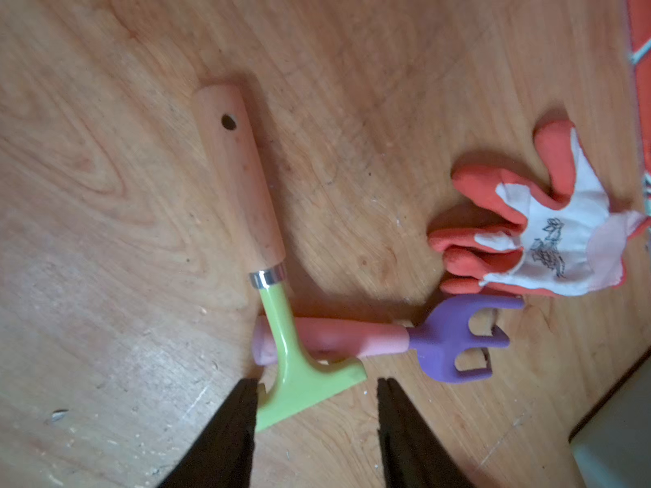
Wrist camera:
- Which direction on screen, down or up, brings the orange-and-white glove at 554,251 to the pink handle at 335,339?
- down
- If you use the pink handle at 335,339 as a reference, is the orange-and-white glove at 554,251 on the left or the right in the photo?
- right
